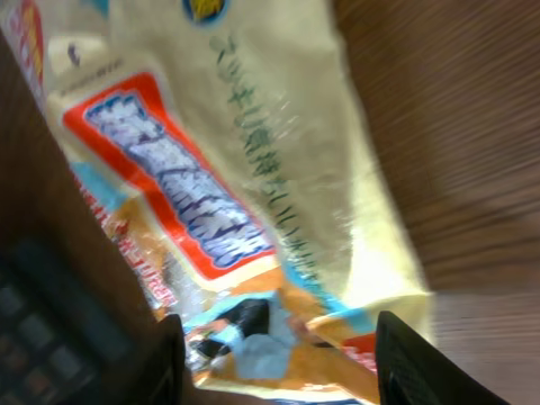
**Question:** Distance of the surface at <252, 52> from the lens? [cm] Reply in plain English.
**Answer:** In this image, the depth of the surface at <252, 52> is roughly 11 centimeters.

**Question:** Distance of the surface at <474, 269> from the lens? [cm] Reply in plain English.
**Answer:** In this image, the depth of the surface at <474, 269> is roughly 13 centimeters.

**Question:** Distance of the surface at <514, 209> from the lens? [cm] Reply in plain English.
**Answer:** In this image, the depth of the surface at <514, 209> is roughly 11 centimeters.

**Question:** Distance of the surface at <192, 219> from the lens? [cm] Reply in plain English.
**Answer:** In this image, the depth of the surface at <192, 219> is roughly 14 centimeters.

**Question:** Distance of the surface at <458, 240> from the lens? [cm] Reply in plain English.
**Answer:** In this image, the depth of the surface at <458, 240> is roughly 12 centimeters.

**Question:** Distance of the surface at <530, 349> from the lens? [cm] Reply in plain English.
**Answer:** In this image, the depth of the surface at <530, 349> is roughly 13 centimeters.

